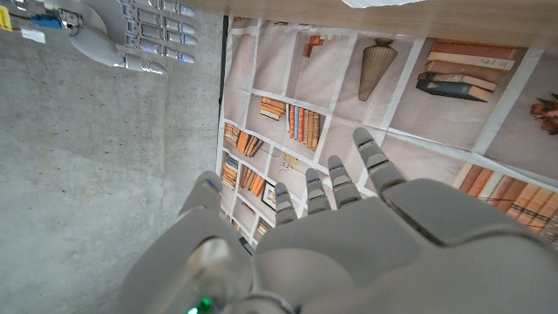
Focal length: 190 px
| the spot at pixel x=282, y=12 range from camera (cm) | 53.7 |
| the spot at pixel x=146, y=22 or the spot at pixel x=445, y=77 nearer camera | spot at pixel x=146, y=22 |
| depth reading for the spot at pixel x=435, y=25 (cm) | 35.2 |
